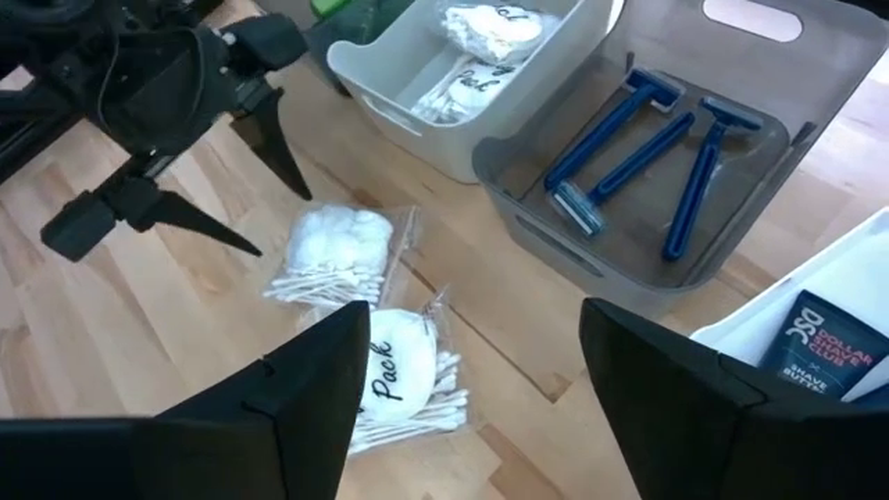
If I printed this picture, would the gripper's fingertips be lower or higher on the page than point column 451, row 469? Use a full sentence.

In the picture, the gripper's fingertips appear higher than point column 451, row 469.

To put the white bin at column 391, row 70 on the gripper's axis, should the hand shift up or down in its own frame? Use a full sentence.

For pointing at the white bin at column 391, row 70, the required vertical shift in the gripper frame is up.

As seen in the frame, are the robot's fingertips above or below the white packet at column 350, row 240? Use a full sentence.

The robot's fingertips appear below the white packet at column 350, row 240 in the frame.

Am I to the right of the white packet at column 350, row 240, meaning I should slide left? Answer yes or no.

yes

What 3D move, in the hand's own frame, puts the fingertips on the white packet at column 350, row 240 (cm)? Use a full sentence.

Measured from the fingertips in the end effector's frame, the white packet at column 350, row 240 lies 7.7 centimetres to the left, 5.5 centimetres down and 21.2 centimetres forward.

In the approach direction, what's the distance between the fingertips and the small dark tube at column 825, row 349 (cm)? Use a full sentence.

The fingertips would come level with the small dark tube at column 825, row 349 after a forward move of 10.4 centimetres.

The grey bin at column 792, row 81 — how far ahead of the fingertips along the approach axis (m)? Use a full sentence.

The along-axis distance from the fingertips to the grey bin at column 792, row 81 works out to 0.204 metres.

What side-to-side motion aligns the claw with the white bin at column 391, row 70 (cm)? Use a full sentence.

To be in line with the white bin at column 391, row 70, the fingertips should slide 5.5 centimetres to the left.

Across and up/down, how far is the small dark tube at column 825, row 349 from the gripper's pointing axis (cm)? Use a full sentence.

In the tool frame, pointing the fingers straight at the small dark tube at column 825, row 349 calls for a shift of 18.8 centimetres to the right and 7.5 centimetres down.

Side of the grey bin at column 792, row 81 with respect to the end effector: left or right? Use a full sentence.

To grasp the grey bin at column 792, row 81, the jaws have to slide right.

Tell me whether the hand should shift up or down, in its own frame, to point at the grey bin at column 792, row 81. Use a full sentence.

For pointing at the grey bin at column 792, row 81, the required vertical shift in gripper coordinates is up.

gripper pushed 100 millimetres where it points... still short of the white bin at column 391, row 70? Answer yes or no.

yes

